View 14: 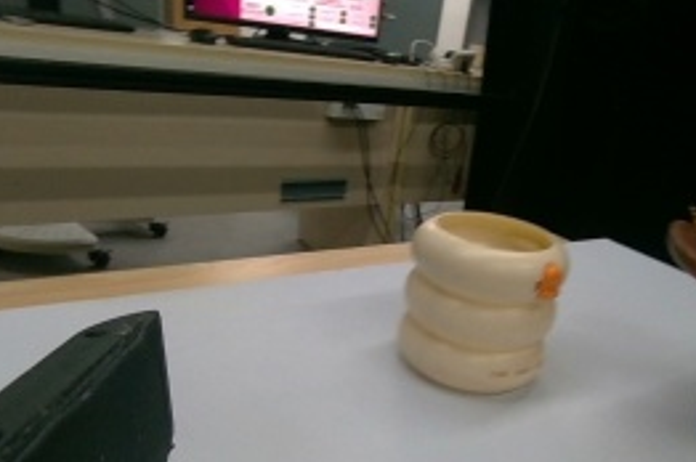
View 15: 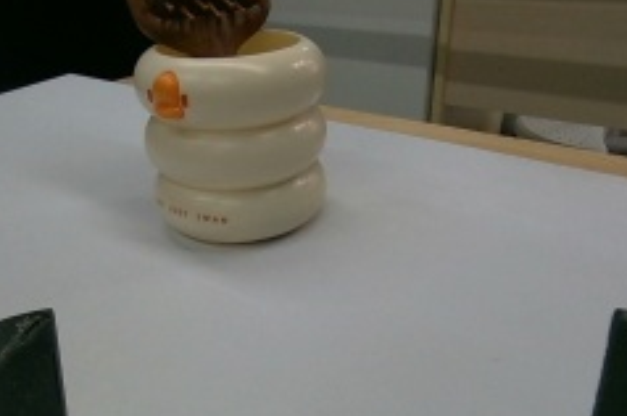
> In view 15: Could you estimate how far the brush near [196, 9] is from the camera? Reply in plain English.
Seen from the camera, the brush near [196, 9] lies at a depth of 29.5 cm.
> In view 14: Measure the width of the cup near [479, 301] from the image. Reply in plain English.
The cup near [479, 301] is roughly 9.6 cm across.
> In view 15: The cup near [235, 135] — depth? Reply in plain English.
From where the picture was taken, the cup near [235, 135] is about 28.8 cm away.
